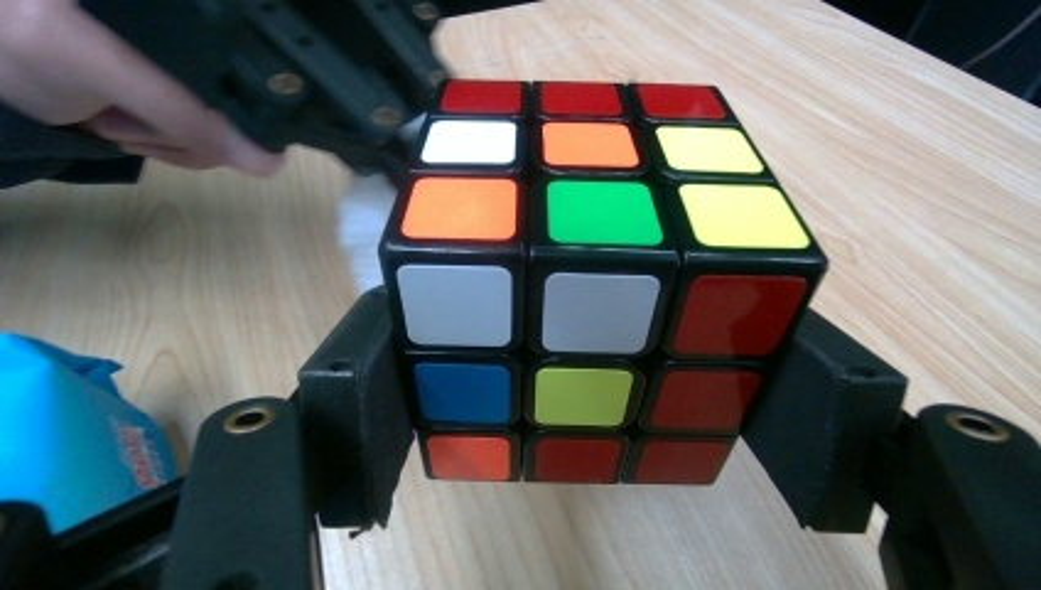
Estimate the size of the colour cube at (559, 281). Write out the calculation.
Physical size: about 5.0 cm
Edges: (385, 278), (812, 287)
Size in pixels = sqrt((812 - 385)^2 + (287 - 278)^2) = 427 px
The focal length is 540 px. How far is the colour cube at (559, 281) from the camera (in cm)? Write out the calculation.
Depth = focal length * physical size / size in pixels = 540 * 5.0 / 427 = 6.3 cm
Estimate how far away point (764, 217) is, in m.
0.07
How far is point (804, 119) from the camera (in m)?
0.31
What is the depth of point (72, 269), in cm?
23.8
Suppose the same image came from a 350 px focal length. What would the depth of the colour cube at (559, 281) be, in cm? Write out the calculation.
Depth = focal length * physical size / size in pixels = 350 * 5.0 / 427 = 4.1 cm
